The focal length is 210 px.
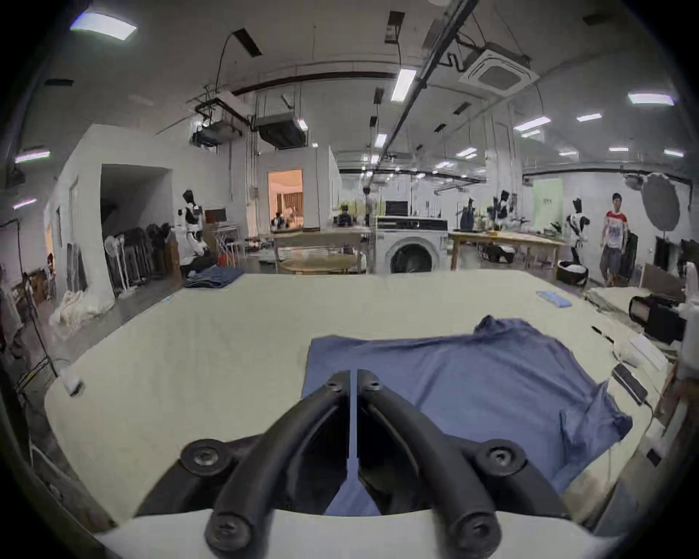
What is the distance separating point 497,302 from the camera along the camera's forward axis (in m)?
0.674

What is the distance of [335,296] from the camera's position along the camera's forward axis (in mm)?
787

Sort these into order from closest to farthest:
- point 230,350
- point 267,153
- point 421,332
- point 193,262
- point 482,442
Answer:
point 482,442 → point 230,350 → point 421,332 → point 193,262 → point 267,153

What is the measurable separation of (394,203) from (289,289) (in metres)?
8.062

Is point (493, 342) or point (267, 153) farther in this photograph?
point (267, 153)

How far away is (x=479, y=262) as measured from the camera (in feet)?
13.774

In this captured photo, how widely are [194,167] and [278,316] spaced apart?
227.59 inches

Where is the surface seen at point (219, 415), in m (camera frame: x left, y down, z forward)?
(0.227, 0.238, 0.265)

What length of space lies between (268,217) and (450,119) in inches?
336.86

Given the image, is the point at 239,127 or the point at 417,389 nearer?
the point at 417,389

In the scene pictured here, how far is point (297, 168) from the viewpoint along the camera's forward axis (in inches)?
228.25

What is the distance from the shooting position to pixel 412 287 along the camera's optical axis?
0.876m

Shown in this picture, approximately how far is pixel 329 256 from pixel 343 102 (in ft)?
23.512

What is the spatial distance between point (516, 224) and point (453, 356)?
4.711 m

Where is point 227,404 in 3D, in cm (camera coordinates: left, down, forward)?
(22.3, 22.8, 29.2)

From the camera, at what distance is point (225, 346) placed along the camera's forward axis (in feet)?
1.494

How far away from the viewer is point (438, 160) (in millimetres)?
7696

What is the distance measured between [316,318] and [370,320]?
16.6 cm

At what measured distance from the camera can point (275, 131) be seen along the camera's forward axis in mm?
4302

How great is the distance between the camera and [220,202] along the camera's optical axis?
502.6cm

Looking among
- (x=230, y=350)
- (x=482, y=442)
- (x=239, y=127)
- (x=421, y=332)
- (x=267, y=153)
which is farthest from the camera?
(x=267, y=153)

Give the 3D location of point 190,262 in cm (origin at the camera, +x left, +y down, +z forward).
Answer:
(275.3, -30.9, 290.4)

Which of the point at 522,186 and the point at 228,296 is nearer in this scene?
the point at 228,296
